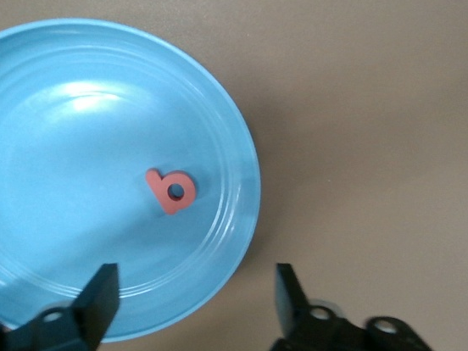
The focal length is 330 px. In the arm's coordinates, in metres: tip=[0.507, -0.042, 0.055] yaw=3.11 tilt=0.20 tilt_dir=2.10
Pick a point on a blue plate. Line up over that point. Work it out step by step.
Blue plate: at (47, 157)
Spot straight below the gripper: (192, 222)
Error right in the image: about -0.088 m
Error up in the image: about 0.049 m
Image right, in the arm's axes = (cos(yaw), sin(yaw)) = (cos(3.11), sin(3.11)) = (-1.000, 0.032)
Image up, in the arm's axes = (-sin(yaw), cos(yaw)) = (-0.032, -1.000)
Move = error right * image right + error up * image up = -0.088 * (-1.000, 0.032) + 0.049 * (-0.032, -1.000) = (0.086, -0.052) m
Goal = tip + move = (0.507, -0.042) + (0.086, -0.052) = (0.593, -0.094) m
Length of the move = sqrt(0.086^2 + (-0.052)^2) = 0.100 m
Lined up before moving (within 0.02 m)? 0.100 >= 0.02, so no
